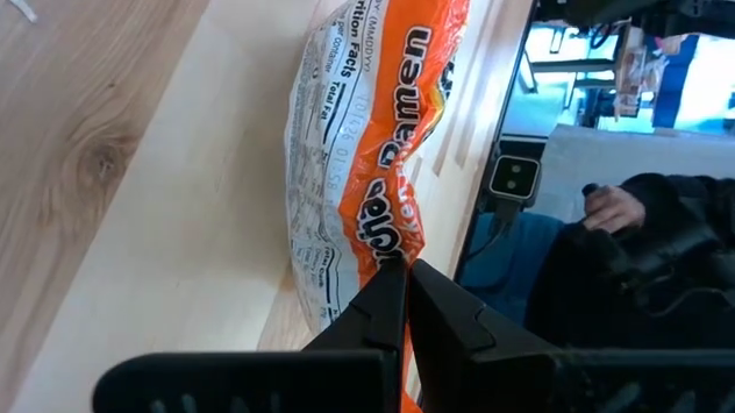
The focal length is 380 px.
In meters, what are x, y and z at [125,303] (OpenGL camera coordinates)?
(-0.083, -0.033, -0.128)

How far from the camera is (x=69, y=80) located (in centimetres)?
10.7

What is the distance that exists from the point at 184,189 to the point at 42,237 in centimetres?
4.4

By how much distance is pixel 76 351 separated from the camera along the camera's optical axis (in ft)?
0.387

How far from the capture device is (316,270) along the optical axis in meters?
0.123

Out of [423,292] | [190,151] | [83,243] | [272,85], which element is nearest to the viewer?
[423,292]

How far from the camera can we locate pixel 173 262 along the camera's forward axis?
14.1 cm

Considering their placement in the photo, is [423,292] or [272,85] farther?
[272,85]

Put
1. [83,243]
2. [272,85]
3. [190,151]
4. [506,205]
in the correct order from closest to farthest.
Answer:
[83,243] < [190,151] < [272,85] < [506,205]

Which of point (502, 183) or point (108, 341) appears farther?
point (502, 183)

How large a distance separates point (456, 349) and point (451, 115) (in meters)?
0.293

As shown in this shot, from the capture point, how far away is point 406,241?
0.102m

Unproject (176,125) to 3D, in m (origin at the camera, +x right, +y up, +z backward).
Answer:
(-0.068, 0.029, -0.134)

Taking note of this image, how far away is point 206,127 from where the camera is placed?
14.4 cm

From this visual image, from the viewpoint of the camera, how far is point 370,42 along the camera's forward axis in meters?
0.104

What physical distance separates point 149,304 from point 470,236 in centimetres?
33.4

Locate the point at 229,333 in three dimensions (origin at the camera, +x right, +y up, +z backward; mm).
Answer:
(-61, -56, -167)

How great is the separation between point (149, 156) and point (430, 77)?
0.319 feet

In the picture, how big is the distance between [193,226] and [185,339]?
46mm

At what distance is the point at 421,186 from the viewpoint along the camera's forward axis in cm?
30.5

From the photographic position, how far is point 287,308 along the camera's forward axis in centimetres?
19.6

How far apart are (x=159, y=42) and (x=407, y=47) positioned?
0.085 m

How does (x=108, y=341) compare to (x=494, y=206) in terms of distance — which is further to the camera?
(x=494, y=206)
